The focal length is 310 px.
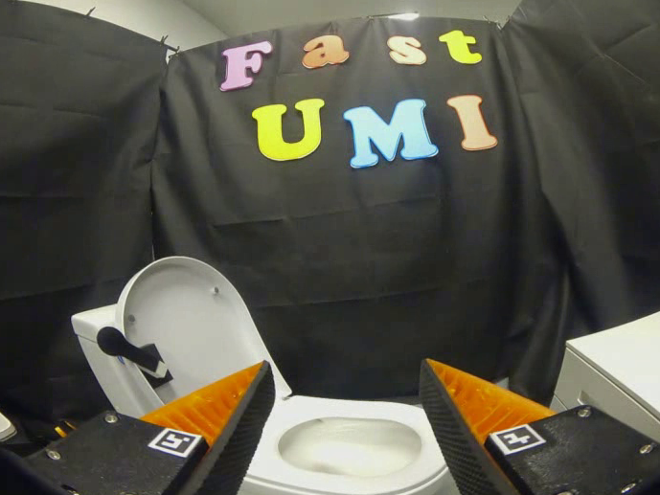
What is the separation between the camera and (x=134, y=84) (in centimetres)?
110.9

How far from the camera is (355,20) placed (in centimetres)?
127.3

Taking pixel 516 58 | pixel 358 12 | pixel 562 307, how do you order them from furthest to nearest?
pixel 358 12 > pixel 516 58 > pixel 562 307

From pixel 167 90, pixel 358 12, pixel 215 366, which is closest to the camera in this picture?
pixel 215 366

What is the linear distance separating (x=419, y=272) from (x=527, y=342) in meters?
0.590

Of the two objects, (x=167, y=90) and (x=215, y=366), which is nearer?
(x=215, y=366)

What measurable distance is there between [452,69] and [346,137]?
2.175ft

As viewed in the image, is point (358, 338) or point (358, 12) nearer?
point (358, 338)

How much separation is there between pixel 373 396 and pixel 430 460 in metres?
0.902

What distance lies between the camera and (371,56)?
4.053ft

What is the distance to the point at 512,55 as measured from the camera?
100.8cm

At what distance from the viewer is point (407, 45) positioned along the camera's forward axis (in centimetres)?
121.0

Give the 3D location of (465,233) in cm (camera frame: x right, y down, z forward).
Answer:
(52.6, -6.2, 114.5)

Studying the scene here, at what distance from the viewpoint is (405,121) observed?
3.911 ft

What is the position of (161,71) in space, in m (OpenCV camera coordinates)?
(-0.949, -1.076, 1.264)

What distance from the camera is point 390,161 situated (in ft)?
3.926

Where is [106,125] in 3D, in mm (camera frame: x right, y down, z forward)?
(-976, -576, 994)

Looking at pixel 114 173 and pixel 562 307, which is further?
pixel 114 173

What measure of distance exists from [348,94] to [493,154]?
2.321 ft

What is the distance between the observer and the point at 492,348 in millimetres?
1146

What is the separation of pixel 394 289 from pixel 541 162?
807 millimetres

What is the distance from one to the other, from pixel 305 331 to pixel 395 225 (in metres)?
0.598

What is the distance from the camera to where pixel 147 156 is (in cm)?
123.2
